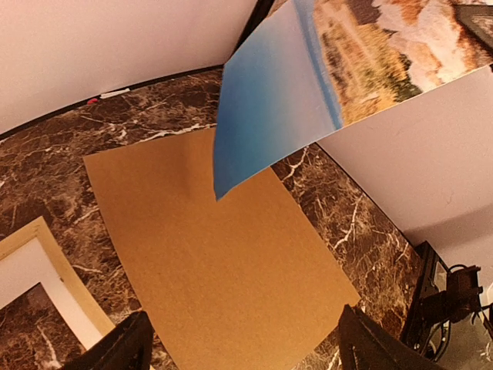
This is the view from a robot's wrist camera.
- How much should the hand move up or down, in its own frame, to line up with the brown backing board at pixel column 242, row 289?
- down 17.4 centimetres
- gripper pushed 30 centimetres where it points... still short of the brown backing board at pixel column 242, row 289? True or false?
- false
